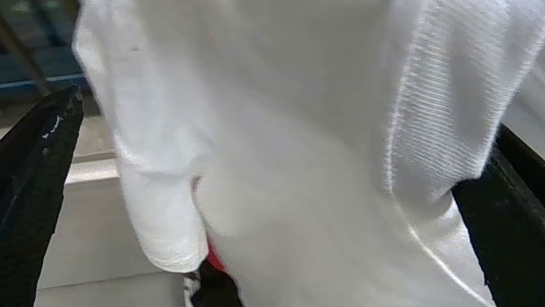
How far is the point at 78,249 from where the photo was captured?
1207mm

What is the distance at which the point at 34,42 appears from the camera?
801 millimetres

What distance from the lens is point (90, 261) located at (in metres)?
1.21

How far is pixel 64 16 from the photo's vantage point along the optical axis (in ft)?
2.48

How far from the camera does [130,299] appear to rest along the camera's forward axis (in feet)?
4.10

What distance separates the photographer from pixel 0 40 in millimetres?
764

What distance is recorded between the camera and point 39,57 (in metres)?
0.84
